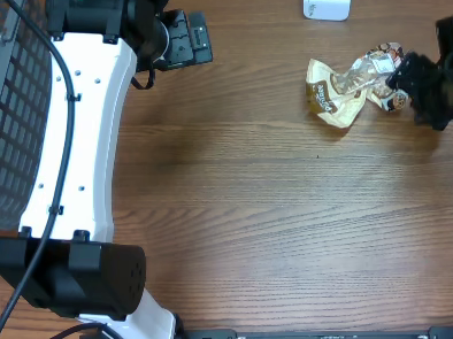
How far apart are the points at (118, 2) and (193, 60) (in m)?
0.20
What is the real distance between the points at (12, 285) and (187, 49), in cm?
33.0
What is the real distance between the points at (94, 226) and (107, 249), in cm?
2.2
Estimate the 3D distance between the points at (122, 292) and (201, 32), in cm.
34.3
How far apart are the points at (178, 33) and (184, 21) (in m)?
0.02
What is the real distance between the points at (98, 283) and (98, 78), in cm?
17.0
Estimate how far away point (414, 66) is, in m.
0.80
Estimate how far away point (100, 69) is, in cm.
45.1
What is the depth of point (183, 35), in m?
0.65
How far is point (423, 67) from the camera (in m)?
0.81
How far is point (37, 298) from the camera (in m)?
0.46
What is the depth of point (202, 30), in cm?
66.9
